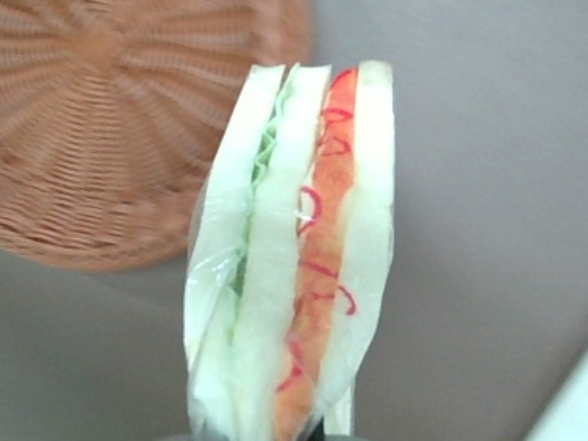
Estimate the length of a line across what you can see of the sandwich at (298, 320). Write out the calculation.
Physical size ≈ 4.5 cm
Edge pixels: (186, 304), (374, 332)
Apparent size = √((374 - 186)² + (332 - 304)²) = 190 px
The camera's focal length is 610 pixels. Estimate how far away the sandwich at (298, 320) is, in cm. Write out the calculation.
Distance = focal length × physical size / apparent size = 610 × 4.5 / 190 = 14.4 cm
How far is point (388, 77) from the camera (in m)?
0.19
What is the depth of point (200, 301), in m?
0.14
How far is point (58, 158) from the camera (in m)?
0.43
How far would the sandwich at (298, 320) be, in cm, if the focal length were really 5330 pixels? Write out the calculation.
Distance = focal length × physical size / apparent size = 5330 × 4.5 / 190 = 126.2 cm
